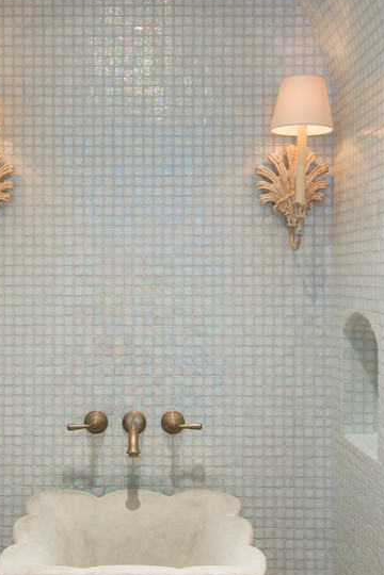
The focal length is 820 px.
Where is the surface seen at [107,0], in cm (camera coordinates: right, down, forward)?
(-26, -87, 244)

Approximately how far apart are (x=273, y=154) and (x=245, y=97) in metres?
0.20

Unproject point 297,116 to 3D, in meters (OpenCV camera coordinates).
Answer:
(0.28, -0.46, 2.22)

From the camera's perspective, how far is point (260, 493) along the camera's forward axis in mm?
2471

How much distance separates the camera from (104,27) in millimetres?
2441

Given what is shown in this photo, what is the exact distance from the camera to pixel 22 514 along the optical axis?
2447mm

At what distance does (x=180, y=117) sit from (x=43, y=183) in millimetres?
461

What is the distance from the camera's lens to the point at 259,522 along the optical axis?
247cm

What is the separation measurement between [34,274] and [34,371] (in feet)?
0.95

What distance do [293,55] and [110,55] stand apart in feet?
1.82

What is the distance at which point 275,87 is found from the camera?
8.13 ft

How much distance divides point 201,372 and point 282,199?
0.57 meters

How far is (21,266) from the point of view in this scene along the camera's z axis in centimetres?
243

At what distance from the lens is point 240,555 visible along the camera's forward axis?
183 centimetres

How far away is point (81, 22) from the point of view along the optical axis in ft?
7.99

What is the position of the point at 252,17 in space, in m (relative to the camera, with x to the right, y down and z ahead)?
(0.18, -0.82, 2.47)

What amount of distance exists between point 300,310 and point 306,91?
66cm

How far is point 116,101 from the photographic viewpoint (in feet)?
8.04
